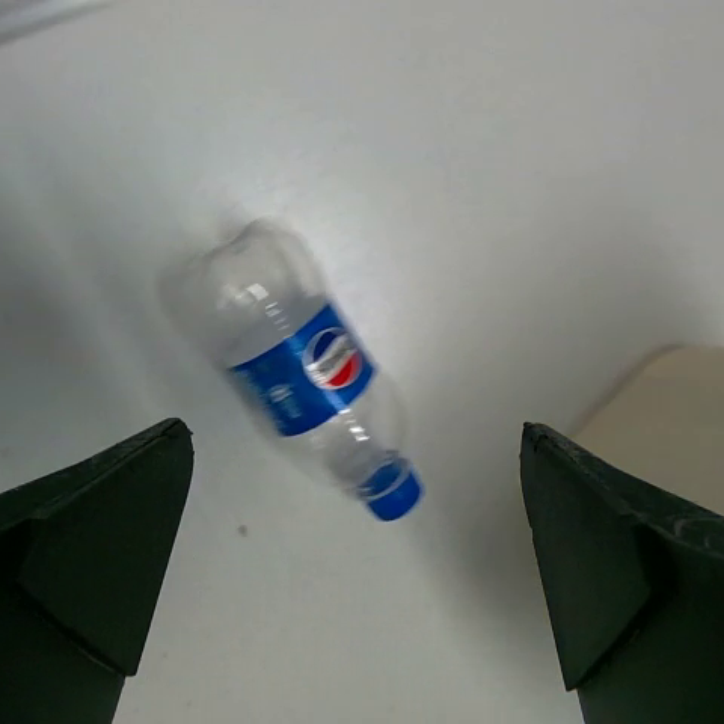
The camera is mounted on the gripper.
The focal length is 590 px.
Prompt: From the camera's view, which side of the blue cap at pixel (391, 490) faces away from the bottle at pixel (257, 309), right or left, so a sideways reach there won't hit the bottle at pixel (257, 309)?
Response: right

Prompt: If this image were shown on a transparent display and viewed from its back, is the bottle at pixel (257, 309) to the right or left of the blue cap at pixel (391, 490)?
Response: right

